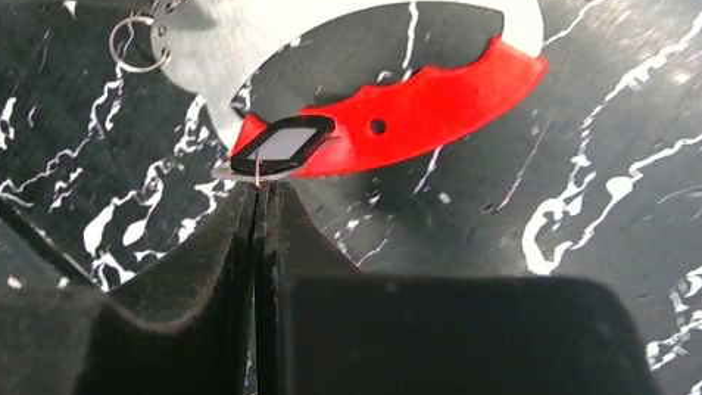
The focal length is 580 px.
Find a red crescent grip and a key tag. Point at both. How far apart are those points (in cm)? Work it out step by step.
Red crescent grip: pixel (439, 106), depth: about 20.0 cm
Key tag: pixel (220, 21), depth: about 22.0 cm
Difference across the image: about 8.5 cm
Depth difference = 22.0 - 20.0 = 2.0 cm
Distance = sqrt(difference across the image^2 + depth difference^2) = sqrt(8.5^2 + 2.0^2) = 8.7 cm
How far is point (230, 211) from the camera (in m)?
0.117
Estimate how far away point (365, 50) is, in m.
0.209
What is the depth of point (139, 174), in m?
0.245
